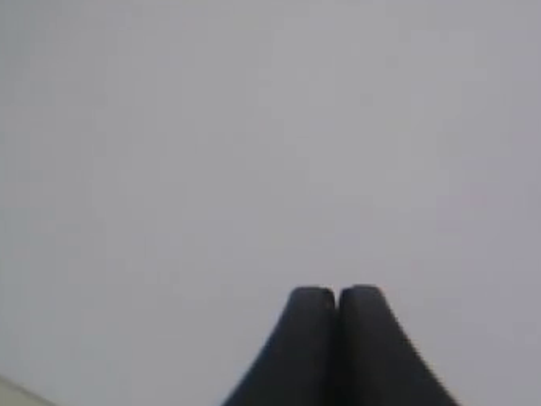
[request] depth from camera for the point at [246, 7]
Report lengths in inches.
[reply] 16.5 inches
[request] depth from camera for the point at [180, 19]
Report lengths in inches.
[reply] 17.0 inches
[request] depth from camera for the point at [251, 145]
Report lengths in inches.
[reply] 18.2 inches
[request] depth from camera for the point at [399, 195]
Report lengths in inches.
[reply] 18.0 inches
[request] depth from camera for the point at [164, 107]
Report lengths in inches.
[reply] 18.3 inches
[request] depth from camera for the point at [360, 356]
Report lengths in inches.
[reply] 3.8 inches
